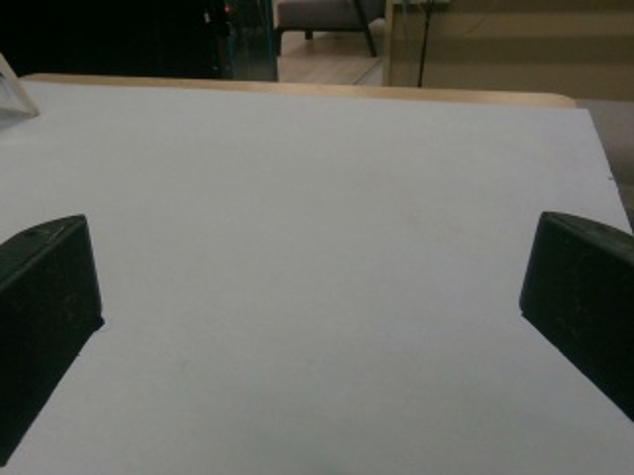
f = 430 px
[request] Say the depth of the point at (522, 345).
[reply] 17.3 centimeters
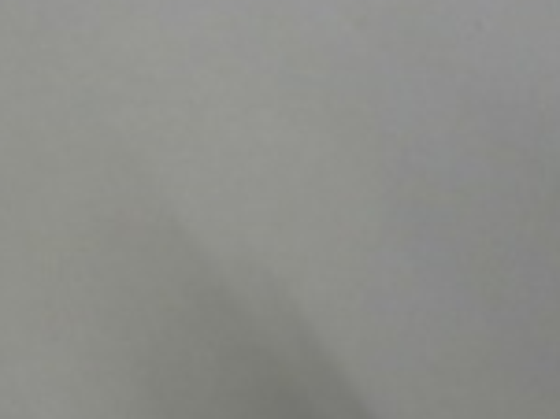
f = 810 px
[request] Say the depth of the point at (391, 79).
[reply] 20.1 centimeters
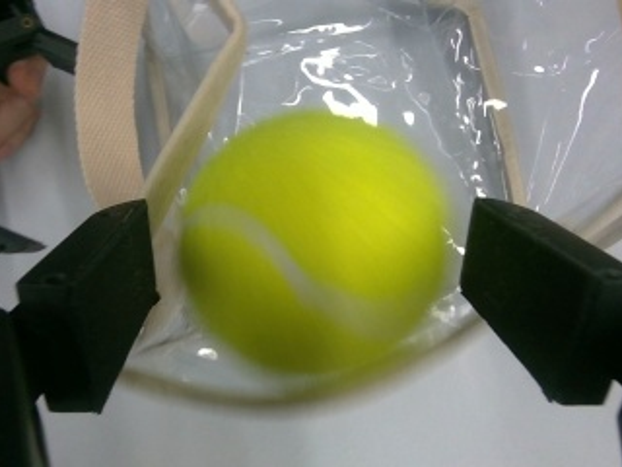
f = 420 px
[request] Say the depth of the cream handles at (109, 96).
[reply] 16.6 centimeters
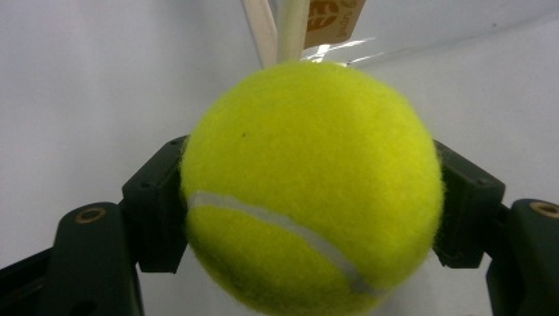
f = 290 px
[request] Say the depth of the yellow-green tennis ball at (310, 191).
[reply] 5.7 centimeters
